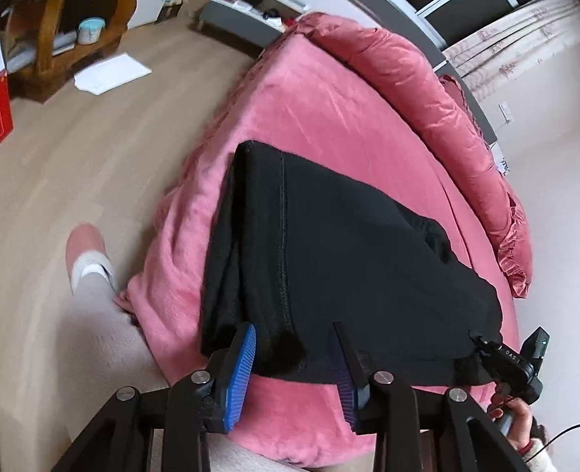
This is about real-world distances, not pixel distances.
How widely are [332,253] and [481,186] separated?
94.9cm

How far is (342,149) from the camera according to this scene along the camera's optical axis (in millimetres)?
358

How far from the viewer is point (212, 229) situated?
7.52 inches

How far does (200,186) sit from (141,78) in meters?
0.984

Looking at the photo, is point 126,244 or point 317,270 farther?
point 126,244

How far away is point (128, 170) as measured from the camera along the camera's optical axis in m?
0.612

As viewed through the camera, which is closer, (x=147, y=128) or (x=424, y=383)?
(x=424, y=383)

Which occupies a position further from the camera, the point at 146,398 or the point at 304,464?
the point at 304,464

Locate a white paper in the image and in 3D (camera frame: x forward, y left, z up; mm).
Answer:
(112, 74), at (705, 727, 694)

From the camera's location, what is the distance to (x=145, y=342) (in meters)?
0.143

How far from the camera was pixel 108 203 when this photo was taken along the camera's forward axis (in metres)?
0.542

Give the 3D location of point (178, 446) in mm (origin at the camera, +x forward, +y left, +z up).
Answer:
(42, 28, -51)

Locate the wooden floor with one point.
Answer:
[69, 169]

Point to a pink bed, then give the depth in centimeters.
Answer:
(318, 107), 38.6 centimeters

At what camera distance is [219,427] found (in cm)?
5.8

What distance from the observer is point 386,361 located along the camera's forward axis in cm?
19.8

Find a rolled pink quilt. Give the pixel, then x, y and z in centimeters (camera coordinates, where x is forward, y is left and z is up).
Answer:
(422, 95), at (61.9, -40.0, 44.2)

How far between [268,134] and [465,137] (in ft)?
2.612

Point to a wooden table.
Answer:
(49, 28)

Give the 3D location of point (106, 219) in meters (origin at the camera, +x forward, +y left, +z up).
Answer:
(0.523, 0.464, 0.053)

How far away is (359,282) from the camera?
201mm

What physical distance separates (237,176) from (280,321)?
132mm
